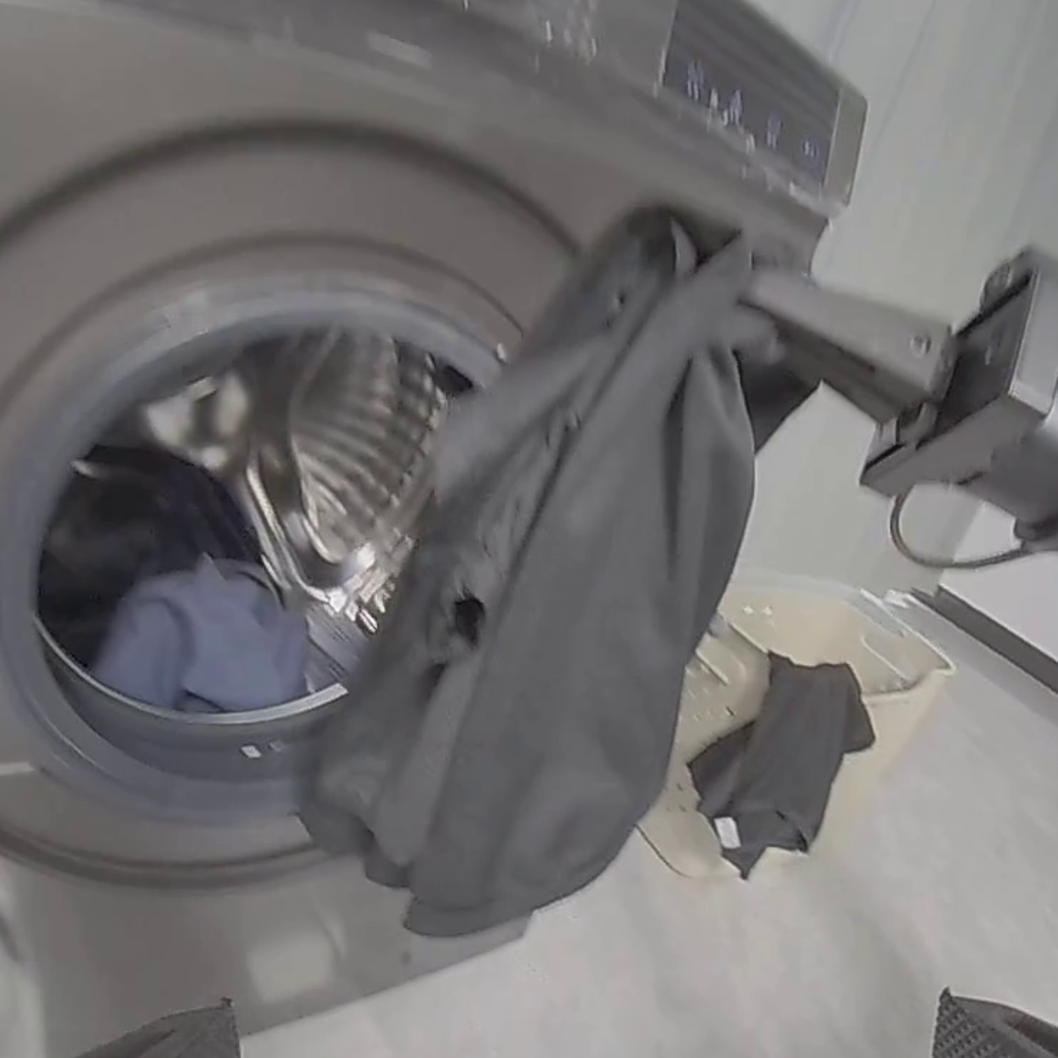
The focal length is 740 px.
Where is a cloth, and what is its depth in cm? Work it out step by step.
Location: (767, 774)
Edges: (719, 843), (853, 670)
Size in pixels = √((853 - 719)² + (843 - 670)²) = 219 px
Real size ≈ 24.8 cm
Distance from the camera = focal length · real size / size in pixels = 740 · 24.8 / 219 = 83.8 cm
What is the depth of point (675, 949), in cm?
86.0
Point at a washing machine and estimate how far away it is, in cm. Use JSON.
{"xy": [156, 93], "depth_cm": 21.6}
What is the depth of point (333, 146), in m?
0.27
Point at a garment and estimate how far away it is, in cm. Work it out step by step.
Location: (491, 759)
Edges: (422, 528), (702, 632)
Size in pixels = √((702 - 422)² + (632 - 528)²) = 299 px
Real size ≈ 10.4 cm
Distance from the camera = focal length · real size / size in pixels = 740 · 10.4 / 299 = 25.7 cm
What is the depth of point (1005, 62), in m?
1.21
